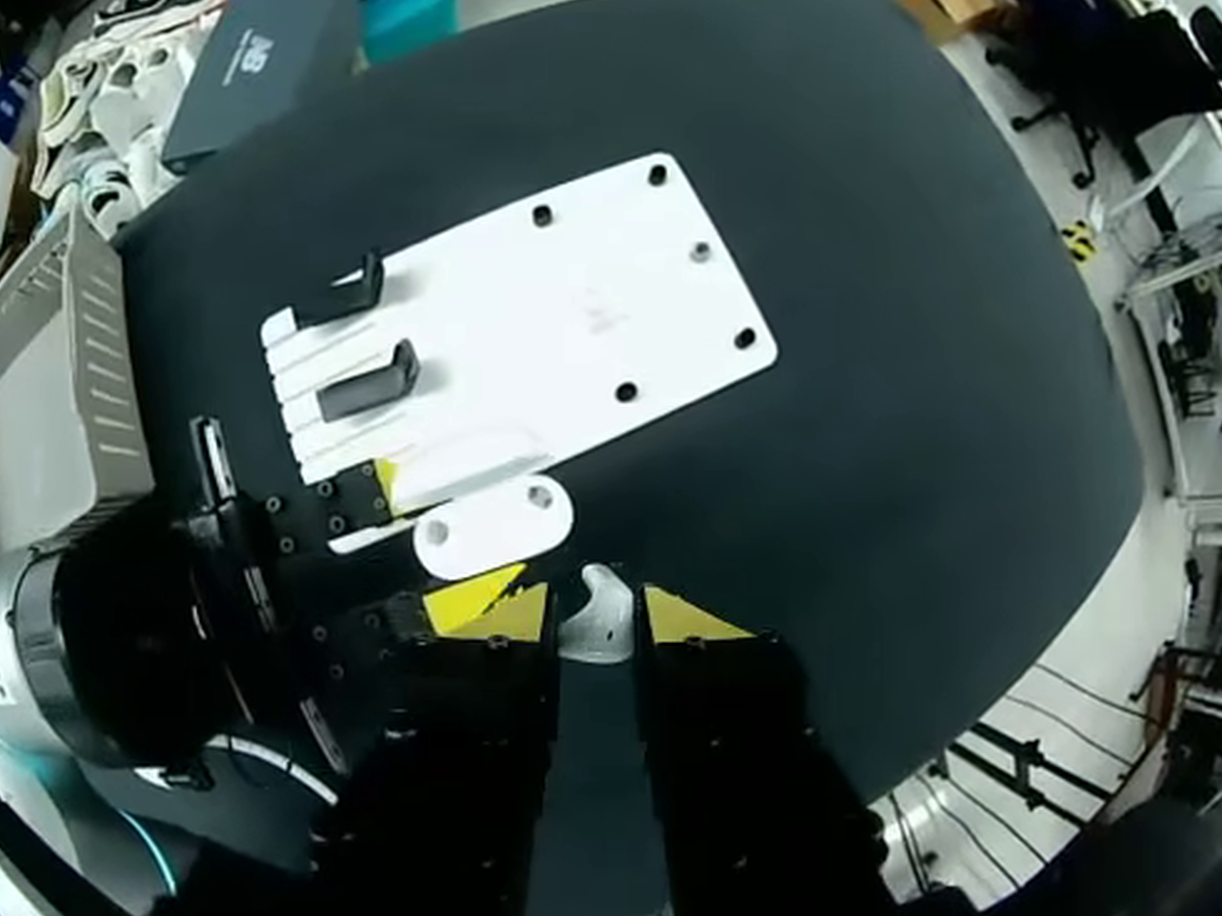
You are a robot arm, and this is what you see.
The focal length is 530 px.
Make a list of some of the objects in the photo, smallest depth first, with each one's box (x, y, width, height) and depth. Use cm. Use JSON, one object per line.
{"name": "black plastic bracket", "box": [319, 339, 102, 84], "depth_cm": 27.3}
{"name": "black plastic bracket", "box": [291, 249, 95, 80], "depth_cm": 28.1}
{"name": "white board with holes", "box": [261, 154, 516, 356], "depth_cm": 30.6}

